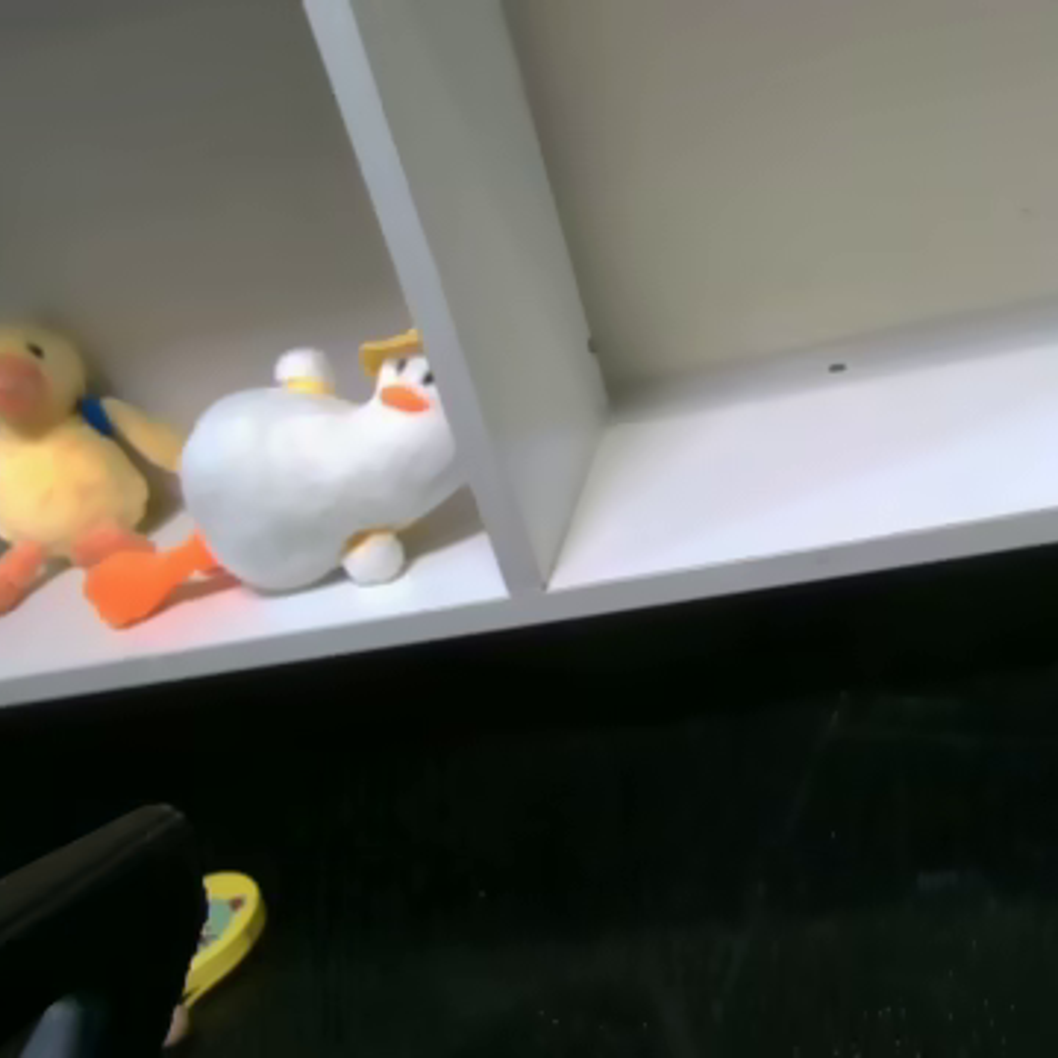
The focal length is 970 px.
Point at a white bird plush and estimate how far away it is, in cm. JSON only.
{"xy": [315, 471], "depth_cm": 34.0}
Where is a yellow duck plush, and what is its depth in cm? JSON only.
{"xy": [48, 465], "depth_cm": 43.0}
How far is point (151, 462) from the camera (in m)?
0.471
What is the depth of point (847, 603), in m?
0.426
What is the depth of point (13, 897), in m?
0.075
